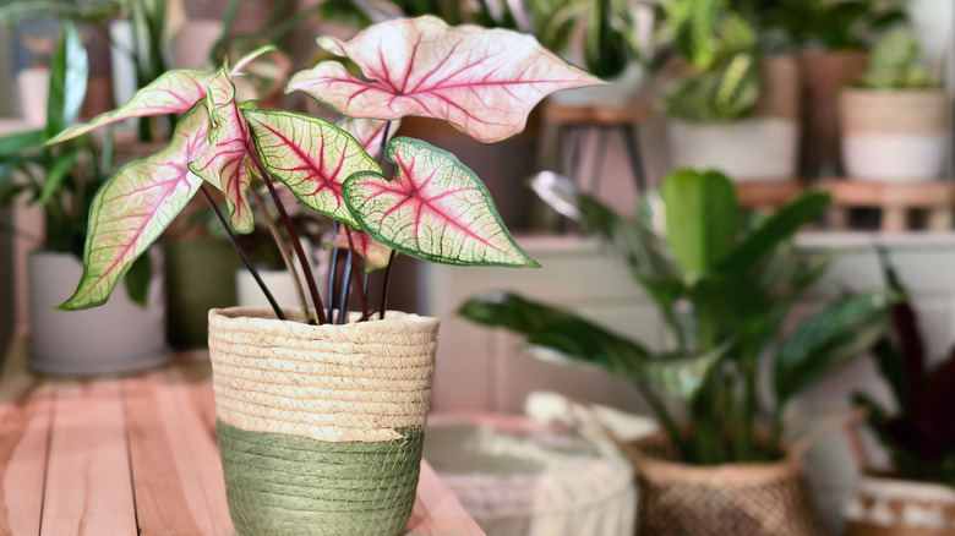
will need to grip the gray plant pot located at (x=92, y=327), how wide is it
0.5 ft.
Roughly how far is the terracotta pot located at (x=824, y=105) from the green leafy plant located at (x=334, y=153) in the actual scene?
4.3 ft.
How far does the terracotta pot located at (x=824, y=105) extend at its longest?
0.6 ft.
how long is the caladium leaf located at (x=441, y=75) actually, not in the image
0.7 ft.
